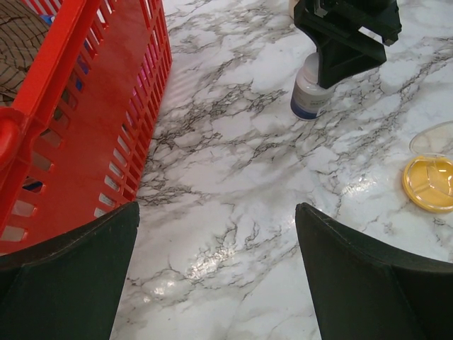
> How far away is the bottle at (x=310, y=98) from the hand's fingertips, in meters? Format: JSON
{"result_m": 0.257}
